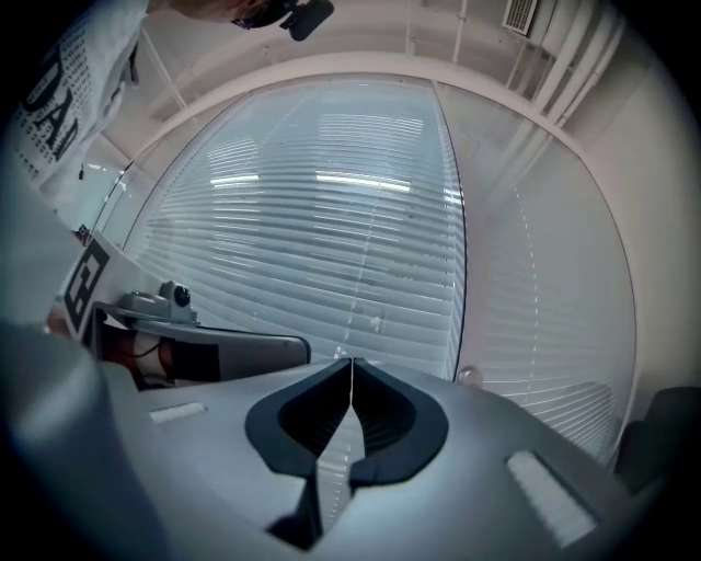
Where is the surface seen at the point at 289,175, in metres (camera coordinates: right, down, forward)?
(-0.141, -0.232, 0.330)

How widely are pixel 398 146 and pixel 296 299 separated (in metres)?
0.429

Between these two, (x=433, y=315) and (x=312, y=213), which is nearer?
(x=433, y=315)

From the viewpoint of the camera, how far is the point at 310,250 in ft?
0.906

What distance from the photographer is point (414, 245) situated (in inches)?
10.57

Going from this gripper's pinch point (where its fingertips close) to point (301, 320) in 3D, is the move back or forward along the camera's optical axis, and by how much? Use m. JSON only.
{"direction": "forward", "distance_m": 0.138}

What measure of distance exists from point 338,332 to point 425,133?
55.7 centimetres

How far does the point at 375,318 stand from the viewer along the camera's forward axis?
0.241m

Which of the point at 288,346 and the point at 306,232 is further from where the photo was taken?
the point at 306,232

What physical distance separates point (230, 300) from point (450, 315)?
371 mm

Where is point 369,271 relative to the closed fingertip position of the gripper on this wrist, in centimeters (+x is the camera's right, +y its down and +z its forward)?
(3.6, -6.3, 15.5)

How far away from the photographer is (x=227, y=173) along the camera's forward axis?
352 millimetres

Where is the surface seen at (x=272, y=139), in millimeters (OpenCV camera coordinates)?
(-239, -416, 384)

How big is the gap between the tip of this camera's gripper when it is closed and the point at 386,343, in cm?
14.2

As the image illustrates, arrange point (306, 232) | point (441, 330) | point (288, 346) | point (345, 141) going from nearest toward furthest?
point (288, 346), point (441, 330), point (306, 232), point (345, 141)

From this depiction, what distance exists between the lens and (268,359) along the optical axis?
0.085 m

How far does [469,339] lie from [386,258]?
179 millimetres

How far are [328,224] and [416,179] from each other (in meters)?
0.215

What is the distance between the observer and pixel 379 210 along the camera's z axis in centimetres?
29.2

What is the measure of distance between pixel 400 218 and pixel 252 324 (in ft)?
1.035

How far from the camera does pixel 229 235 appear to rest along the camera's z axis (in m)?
0.293

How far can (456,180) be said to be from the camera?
29.2 centimetres

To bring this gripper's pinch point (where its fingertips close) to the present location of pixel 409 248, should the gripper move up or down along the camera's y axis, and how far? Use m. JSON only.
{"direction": "up", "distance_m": 0.102}

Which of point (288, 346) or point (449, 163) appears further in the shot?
point (449, 163)

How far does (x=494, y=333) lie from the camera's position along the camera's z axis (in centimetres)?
21.1

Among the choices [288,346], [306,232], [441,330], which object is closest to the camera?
[288,346]

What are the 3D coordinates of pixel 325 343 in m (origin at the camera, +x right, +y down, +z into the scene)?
(-0.038, 0.098, 0.233)
